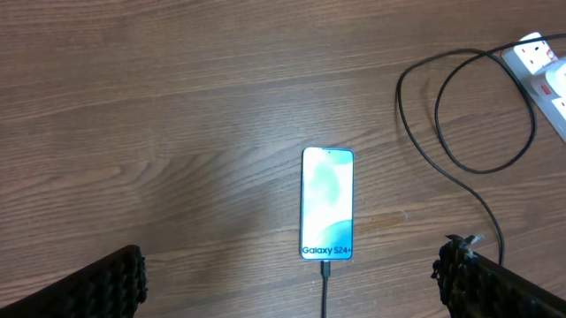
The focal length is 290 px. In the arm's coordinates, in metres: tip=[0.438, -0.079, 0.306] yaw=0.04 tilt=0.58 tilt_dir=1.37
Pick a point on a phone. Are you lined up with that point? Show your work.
Phone: pixel (327, 199)
Spot straight below the gripper: (247, 206)
Gap right in the image ≈ 0.114 m
Gap up in the image ≈ 0.011 m
Image right, in the arm's axes = (cos(yaw), sin(yaw)) = (cos(0.04), sin(0.04)) = (0.999, 0.040)
Image up, in the arm's axes = (-sin(yaw), cos(yaw)) = (-0.040, 0.999)
Move = gap right × image right + gap up × image up = 0.114 × (0.999, 0.040) + 0.011 × (-0.040, 0.999) = (0.113, 0.016) m
Target = tip + move = (0.438, -0.079) + (0.113, 0.016) = (0.551, -0.063) m
Length of the move = √(0.113² + 0.016²) = 0.114 m
Lined up (within 0.02 m)? 0.114 ≥ 0.02, so no
